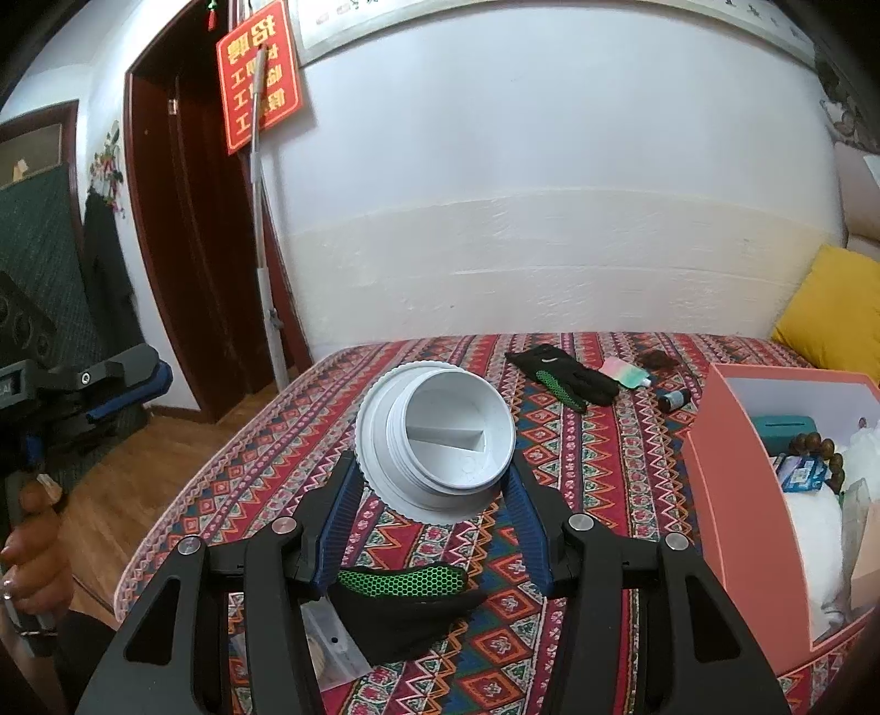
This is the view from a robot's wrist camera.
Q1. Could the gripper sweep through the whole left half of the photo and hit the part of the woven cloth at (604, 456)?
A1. no

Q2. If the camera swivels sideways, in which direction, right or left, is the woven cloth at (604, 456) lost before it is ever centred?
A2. left

